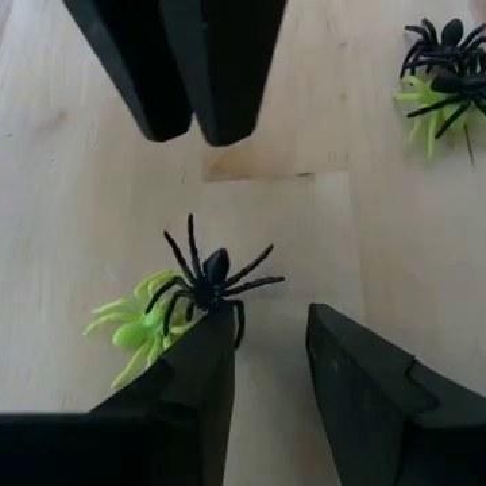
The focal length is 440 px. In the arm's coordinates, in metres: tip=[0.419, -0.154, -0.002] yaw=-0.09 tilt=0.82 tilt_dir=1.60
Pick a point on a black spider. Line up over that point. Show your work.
Black spider: pixel (207, 285)
Spot straight below the gripper: (274, 325)
Offset right in the picture ≈ -0.017 m
Offset up in the picture ≈ 0.010 m
Picture right, in the arm's axes = (cos(yaw), sin(yaw)) = (cos(-0.09), sin(-0.09)) = (0.996, -0.090)
Picture up, in the arm's axes = (-sin(yaw), cos(yaw)) = (0.090, 0.996)
Move = offset right × picture right + offset up × picture up = -0.017 × (0.996, -0.090) + 0.010 × (0.090, 0.996) = (-0.016, 0.011) m
Goal = tip + move = (0.419, -0.154) + (-0.016, 0.011) = (0.403, -0.143) m
Length of the move = √((-0.016)² + 0.011²) = 0.019 m
Lined up before the move (within 0.02 m)? 0.019 < 0.02, so yes
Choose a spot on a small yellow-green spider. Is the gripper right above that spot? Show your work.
Small yellow-green spider: pixel (138, 338)
Spot straight below the gripper: (274, 325)
Offset right in the picture ≈ -0.035 m
Offset up in the picture ≈ -0.002 m
Picture right, in the arm's axes = (cos(yaw), sin(yaw)) = (cos(-0.09), sin(-0.09)) = (0.996, -0.090)
Picture up, in the arm's axes = (-sin(yaw), cos(yaw)) = (0.090, 0.996)
Move = offset right × picture right + offset up × picture up = -0.035 × (0.996, -0.090) + (-0.002) × (0.090, 0.996) = (-0.035, 0.001) m
Goal = tip + move = (0.419, -0.154) + (-0.035, 0.001) = (0.384, -0.153) m
Length of the move = √((-0.035)² + 0.001²) = 0.035 m
Lined up (within 0.02 m)? 0.035 ≥ 0.02, so no
